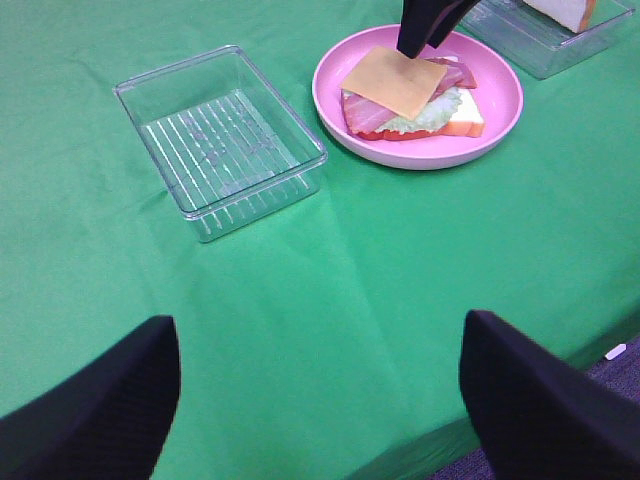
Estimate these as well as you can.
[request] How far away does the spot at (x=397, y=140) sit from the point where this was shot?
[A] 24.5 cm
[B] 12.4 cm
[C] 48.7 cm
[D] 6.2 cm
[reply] [C] 48.7 cm
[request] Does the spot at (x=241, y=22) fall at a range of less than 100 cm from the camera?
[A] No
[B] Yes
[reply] [B] Yes
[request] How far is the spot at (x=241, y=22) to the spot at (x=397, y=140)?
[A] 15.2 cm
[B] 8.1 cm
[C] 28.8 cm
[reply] [C] 28.8 cm
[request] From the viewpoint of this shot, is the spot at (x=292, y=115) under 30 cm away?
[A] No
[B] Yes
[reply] [A] No
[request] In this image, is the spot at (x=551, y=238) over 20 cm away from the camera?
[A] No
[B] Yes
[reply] [B] Yes
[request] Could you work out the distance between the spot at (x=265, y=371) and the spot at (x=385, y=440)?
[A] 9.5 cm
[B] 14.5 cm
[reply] [A] 9.5 cm
